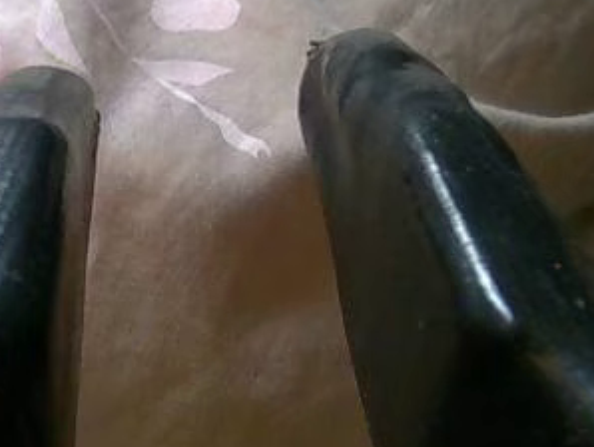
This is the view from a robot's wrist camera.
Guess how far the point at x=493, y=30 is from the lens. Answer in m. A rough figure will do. 0.19 m
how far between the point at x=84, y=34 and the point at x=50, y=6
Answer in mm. 15 mm
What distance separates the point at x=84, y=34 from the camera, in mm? 172 mm
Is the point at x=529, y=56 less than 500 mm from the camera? Yes
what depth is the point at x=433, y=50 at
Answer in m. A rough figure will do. 0.19 m
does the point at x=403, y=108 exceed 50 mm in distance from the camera Yes
